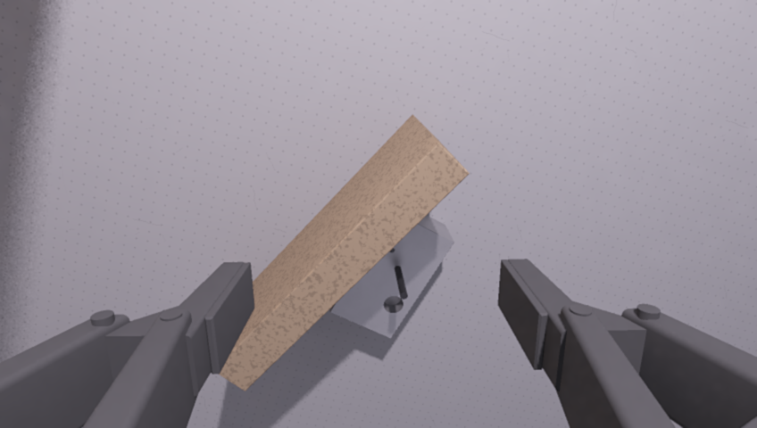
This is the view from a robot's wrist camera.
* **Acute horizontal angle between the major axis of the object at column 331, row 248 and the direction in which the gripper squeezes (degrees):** 46 deg
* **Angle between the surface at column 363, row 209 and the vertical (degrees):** 0 deg
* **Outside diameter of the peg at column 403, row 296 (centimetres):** 0.6 cm
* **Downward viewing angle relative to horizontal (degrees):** 69 deg
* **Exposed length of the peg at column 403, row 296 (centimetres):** 4.3 cm
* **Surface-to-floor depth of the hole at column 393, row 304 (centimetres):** 1.3 cm
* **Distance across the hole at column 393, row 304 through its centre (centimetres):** 1.7 cm
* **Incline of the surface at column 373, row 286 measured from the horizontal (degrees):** 0 deg
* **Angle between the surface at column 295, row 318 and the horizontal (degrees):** 0 deg
